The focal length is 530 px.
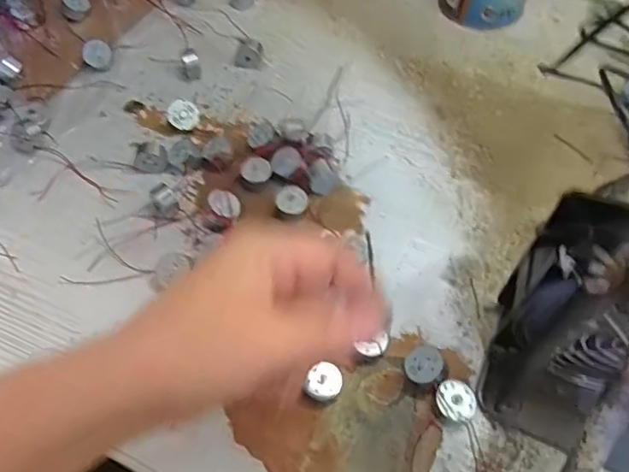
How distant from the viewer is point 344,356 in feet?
1.095

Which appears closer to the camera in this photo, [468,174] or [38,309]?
[38,309]

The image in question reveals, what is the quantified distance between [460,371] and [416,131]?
0.205 meters

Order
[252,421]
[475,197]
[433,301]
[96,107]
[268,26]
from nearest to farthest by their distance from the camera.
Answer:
[252,421], [433,301], [475,197], [96,107], [268,26]

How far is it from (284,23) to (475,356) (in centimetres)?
36.3

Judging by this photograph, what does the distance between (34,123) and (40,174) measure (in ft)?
0.154

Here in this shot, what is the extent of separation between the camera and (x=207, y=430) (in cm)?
31.0

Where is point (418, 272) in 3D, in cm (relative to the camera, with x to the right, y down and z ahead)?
(7.2, 2.5, 37.0)

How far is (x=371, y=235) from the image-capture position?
386 mm

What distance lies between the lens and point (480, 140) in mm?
438

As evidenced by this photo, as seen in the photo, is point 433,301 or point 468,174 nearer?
point 433,301

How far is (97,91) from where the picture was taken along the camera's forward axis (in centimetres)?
46.2

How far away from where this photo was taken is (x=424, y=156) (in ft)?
1.403

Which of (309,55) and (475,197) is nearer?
(475,197)

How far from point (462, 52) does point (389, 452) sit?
366 millimetres

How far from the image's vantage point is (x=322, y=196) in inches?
15.65

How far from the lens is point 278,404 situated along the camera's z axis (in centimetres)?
31.8

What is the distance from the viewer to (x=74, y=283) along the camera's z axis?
14.35 inches

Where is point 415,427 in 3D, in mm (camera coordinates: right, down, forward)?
(60, 113, 313)

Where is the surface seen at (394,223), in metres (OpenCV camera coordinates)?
(0.059, -0.009, 0.393)

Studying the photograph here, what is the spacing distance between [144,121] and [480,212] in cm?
28.5

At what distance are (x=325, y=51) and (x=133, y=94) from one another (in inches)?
6.98

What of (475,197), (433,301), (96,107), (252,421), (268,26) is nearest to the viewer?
(252,421)
